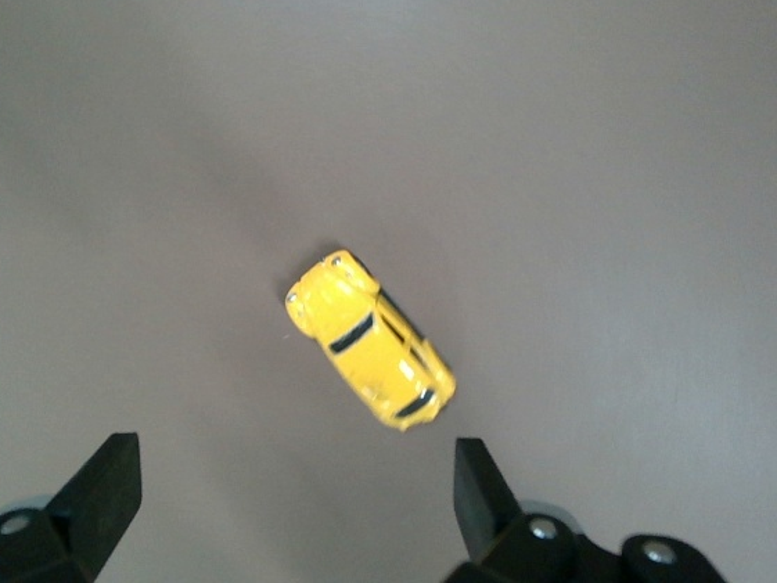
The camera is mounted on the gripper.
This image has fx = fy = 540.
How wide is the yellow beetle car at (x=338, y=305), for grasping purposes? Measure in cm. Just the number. 4.6
